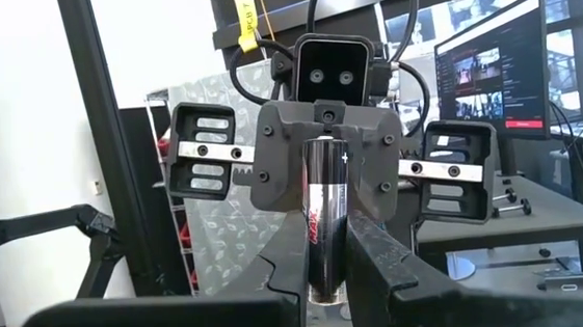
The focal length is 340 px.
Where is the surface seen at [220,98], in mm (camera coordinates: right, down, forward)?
(-465, -430, 2221)

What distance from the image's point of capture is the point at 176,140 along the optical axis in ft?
0.639

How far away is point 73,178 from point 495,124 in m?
2.882

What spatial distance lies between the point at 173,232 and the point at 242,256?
2.044 feet

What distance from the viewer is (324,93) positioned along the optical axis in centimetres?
21.1

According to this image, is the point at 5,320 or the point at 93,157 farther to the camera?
the point at 5,320

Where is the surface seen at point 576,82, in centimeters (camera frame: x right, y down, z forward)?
(244.5, -69.5, 286.0)

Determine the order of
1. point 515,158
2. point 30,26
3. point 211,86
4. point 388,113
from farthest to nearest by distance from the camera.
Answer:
point 30,26 → point 211,86 → point 515,158 → point 388,113

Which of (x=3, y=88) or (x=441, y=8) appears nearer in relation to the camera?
(x=3, y=88)

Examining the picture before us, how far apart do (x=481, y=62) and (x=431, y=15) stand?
2.528m

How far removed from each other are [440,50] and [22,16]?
2988 mm

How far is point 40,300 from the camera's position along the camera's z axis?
9.520ft

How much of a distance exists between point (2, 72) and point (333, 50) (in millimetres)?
3413

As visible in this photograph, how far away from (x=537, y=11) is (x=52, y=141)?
3097 mm

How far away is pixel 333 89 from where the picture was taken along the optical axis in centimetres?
21.0

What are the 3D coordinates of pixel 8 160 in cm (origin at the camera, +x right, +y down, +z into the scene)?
(-232.6, -2.5, 274.3)

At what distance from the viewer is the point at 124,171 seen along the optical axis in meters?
0.491

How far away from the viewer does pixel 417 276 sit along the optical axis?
6.4 centimetres

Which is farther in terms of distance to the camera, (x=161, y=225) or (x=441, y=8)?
(x=441, y=8)

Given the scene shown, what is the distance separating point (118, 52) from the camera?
9.859ft

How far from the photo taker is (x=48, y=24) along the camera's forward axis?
252.5cm

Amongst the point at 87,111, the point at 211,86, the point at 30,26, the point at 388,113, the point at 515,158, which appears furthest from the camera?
the point at 30,26

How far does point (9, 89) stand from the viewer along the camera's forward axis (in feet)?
8.692
